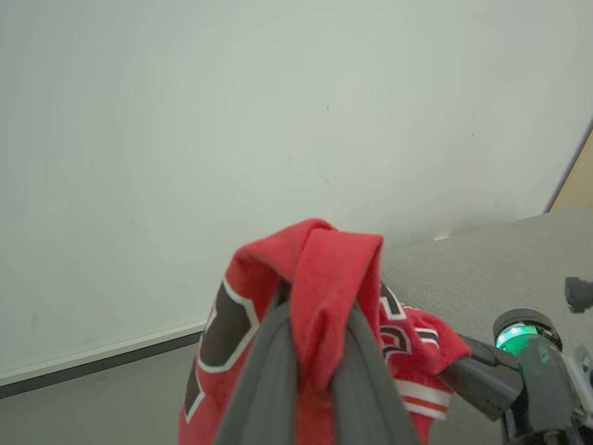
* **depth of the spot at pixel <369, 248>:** 8.7 cm
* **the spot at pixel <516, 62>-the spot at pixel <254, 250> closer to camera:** the spot at pixel <254, 250>
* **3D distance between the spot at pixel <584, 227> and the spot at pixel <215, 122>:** 102.1 cm
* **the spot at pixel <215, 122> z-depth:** 58.8 cm
